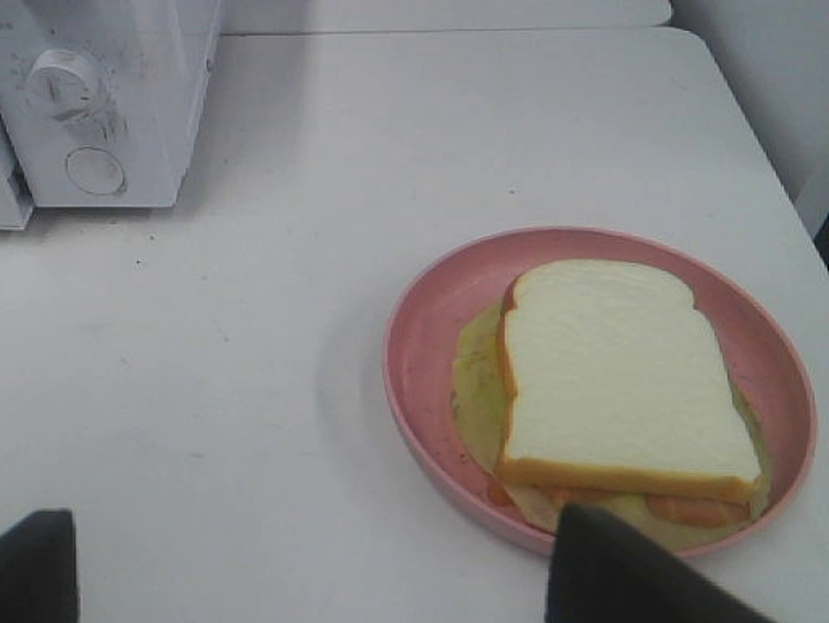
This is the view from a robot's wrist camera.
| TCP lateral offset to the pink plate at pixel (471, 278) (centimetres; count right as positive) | +10.1 |
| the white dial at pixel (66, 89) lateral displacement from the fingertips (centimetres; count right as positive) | -12.6 |
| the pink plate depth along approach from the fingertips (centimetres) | 35.7 |
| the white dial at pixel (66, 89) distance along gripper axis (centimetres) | 36.7 |
